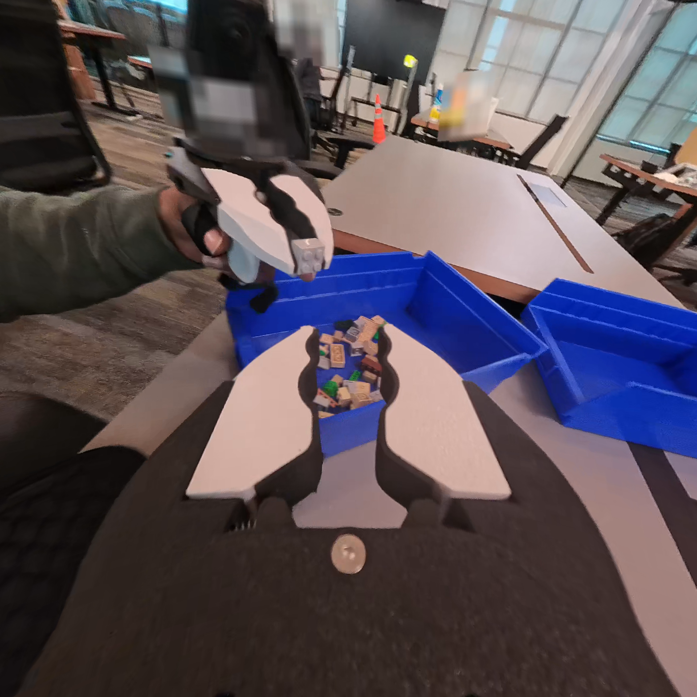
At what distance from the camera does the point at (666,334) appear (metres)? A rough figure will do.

Approx. 0.5 m.

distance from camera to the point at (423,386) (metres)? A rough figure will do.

Approx. 0.1 m.

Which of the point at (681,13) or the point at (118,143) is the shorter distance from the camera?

The point at (118,143).

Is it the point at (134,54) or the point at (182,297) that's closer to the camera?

The point at (182,297).

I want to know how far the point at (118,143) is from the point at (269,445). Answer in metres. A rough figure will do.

Approx. 4.2 m.

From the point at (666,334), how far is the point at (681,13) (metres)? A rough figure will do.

Approx. 7.2 m.

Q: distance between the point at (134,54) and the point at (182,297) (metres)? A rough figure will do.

Approx. 5.0 m.

